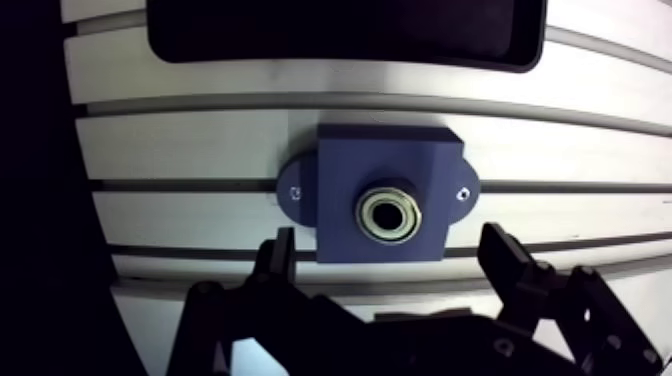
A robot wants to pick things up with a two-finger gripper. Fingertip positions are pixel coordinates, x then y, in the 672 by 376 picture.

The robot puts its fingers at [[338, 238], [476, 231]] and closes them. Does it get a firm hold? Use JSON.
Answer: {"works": false, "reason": "finger_hits_object"}

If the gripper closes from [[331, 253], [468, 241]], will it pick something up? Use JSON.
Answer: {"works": false, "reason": "finger_hits_object"}

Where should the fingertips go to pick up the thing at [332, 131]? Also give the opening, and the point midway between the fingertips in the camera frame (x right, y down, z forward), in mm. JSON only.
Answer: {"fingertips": [[302, 193], [457, 193]], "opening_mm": 90, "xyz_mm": [35, 1, 215]}

